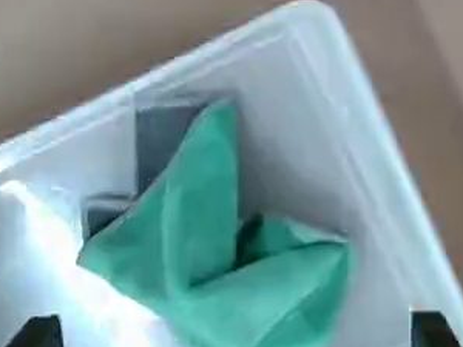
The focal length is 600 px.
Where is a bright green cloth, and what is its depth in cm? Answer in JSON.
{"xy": [250, 295], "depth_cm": 30.1}
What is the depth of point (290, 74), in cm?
33.0
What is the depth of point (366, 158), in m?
0.343
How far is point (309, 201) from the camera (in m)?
0.343
